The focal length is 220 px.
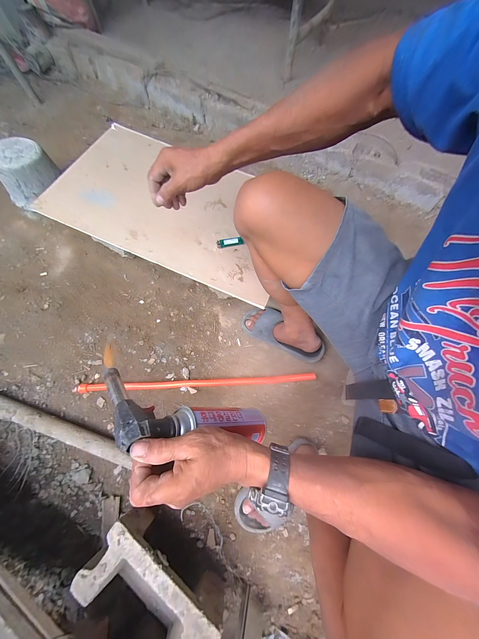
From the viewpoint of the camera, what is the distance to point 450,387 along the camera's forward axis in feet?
0.83

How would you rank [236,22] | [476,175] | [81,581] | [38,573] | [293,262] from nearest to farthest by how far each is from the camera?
[476,175] → [293,262] → [81,581] → [38,573] → [236,22]

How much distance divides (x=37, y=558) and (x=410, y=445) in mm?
939

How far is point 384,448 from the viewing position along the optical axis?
34.0 centimetres

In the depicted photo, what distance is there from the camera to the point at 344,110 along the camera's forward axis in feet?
1.00

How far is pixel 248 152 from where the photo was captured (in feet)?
1.17

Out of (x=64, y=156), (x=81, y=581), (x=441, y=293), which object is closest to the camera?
(x=441, y=293)

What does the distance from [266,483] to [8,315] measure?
3.425ft

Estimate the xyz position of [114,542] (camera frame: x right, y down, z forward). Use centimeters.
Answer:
(-27.2, 48.5, 48.1)

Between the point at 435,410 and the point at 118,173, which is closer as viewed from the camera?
the point at 435,410

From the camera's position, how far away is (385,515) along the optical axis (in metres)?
0.22

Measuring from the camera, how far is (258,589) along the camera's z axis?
554 millimetres

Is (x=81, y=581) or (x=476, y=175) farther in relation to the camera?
(x=81, y=581)

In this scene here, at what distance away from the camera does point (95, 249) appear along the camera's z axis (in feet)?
2.92

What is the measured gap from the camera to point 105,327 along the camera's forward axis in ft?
2.60

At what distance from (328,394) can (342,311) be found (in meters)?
0.41

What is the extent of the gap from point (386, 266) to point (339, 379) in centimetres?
47.1

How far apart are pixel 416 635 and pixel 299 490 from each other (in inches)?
5.50

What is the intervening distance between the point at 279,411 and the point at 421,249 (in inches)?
22.47

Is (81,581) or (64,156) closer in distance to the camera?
(81,581)

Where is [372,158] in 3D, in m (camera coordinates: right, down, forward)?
(0.588, -0.714, 0.980)

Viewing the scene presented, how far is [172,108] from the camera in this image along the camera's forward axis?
122.9cm

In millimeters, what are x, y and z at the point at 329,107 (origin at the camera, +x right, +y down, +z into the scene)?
(124, -292, 305)
